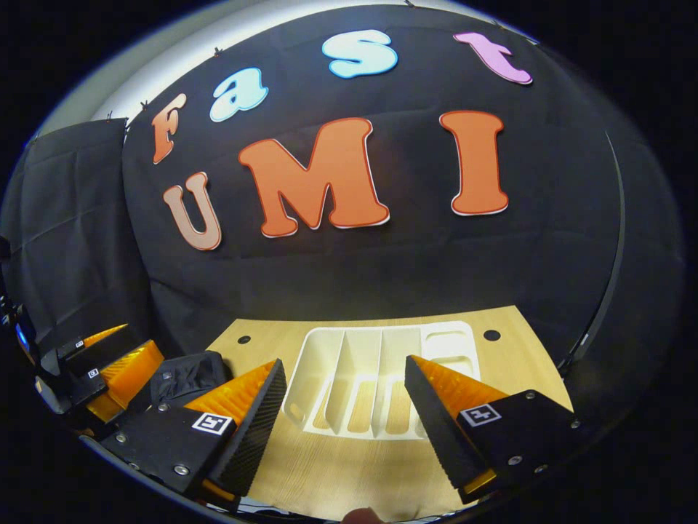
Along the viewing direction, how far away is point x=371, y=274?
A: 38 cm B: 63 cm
B

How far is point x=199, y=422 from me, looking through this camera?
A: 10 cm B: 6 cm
B

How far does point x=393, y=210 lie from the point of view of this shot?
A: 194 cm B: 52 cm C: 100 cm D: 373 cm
B

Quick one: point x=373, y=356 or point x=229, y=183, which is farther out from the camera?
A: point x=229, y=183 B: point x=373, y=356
A

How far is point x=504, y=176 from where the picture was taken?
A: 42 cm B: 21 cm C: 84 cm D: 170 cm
A

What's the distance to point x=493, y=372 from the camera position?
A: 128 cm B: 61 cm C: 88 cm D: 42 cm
D

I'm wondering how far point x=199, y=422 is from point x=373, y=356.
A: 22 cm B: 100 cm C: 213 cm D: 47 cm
D

